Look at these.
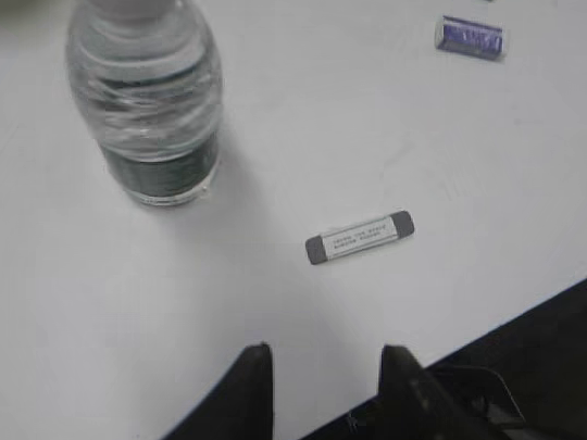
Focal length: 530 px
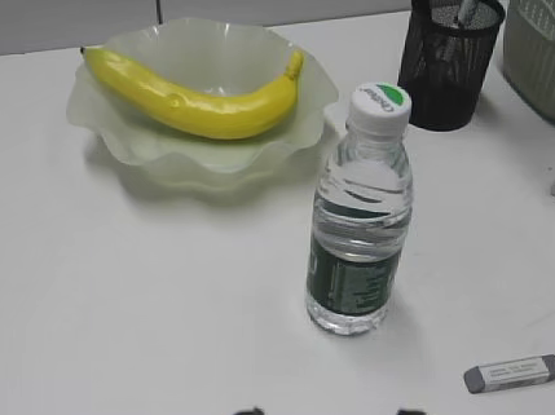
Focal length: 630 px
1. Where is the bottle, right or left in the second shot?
right
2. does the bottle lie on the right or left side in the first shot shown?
left
